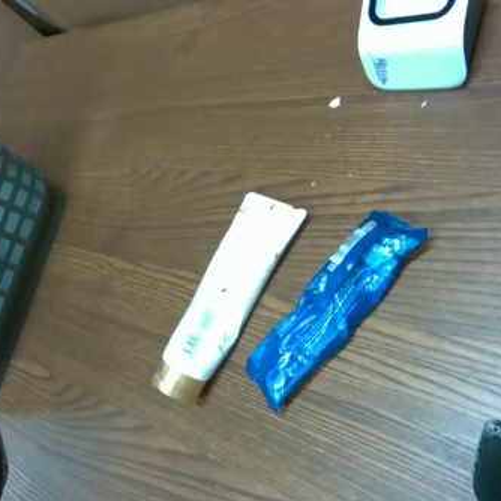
Query: In the camera's view, shifting the gripper which way, right or left, would narrow the sideways gap to the gold cap at column 179, row 387?
Options: right | left
Result: left
Query: When pixel columns are numbered from the left, which object has the smaller column index, the gold cap at column 179, row 387 or the white tube at column 266, row 222?
Options: the gold cap | the white tube
Result: the gold cap
